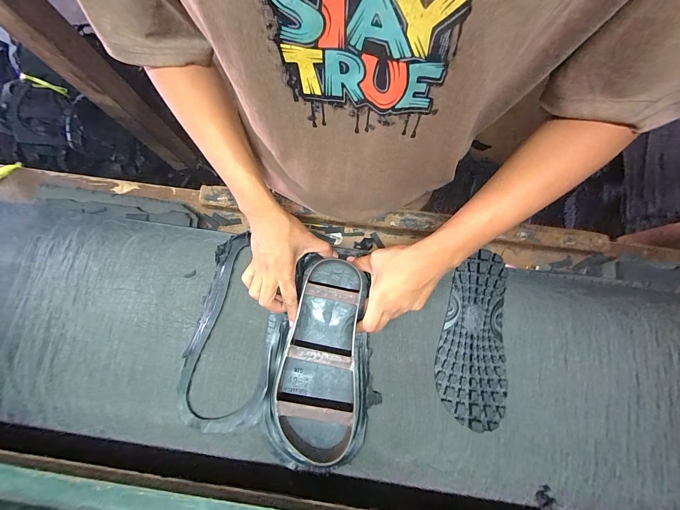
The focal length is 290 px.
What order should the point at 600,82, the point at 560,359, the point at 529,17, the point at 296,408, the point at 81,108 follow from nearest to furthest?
the point at 529,17 < the point at 600,82 < the point at 296,408 < the point at 560,359 < the point at 81,108

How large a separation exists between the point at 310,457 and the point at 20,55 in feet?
5.328

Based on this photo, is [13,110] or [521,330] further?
[13,110]

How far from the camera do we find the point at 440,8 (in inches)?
6.44

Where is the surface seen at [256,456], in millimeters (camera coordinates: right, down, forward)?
(-115, 280, 400)

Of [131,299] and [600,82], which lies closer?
[600,82]

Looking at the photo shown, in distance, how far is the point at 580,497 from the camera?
38.7 cm

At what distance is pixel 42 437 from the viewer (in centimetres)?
39.4

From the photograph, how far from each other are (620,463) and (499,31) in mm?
552

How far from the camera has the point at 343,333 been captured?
430 millimetres

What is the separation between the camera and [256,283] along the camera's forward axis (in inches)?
16.48

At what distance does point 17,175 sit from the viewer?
546mm

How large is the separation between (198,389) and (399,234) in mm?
405

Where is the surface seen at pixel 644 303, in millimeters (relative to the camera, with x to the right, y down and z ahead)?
(459, 73, 435)

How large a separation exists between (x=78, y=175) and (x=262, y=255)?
0.442 meters

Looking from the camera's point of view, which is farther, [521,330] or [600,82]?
[521,330]

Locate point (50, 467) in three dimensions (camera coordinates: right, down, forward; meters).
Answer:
(-0.323, 0.237, 0.322)

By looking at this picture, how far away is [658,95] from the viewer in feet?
0.830

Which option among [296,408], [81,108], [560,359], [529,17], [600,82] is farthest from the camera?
[81,108]

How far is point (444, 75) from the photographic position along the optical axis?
204 mm

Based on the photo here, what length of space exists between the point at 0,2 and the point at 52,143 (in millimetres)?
569

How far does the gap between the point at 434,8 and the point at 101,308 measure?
549mm

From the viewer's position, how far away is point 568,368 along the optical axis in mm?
421
